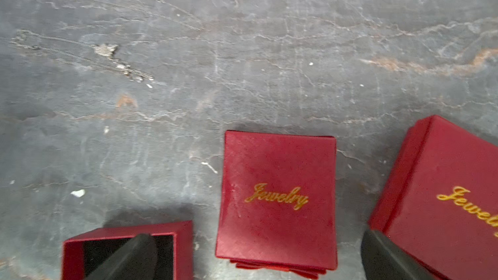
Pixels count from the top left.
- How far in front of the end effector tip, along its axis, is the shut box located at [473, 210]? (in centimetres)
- 3.5 cm
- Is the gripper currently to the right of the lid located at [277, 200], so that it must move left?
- nope
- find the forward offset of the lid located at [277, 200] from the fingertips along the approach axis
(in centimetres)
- 5.5 cm
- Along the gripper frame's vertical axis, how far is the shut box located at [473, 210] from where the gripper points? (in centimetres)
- down 2.1 cm
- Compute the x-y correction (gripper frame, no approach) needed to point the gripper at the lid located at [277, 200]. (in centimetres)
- right 1.3 cm / down 3.4 cm
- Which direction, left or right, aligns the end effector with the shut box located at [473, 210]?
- right
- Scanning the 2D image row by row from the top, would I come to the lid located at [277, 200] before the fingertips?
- yep
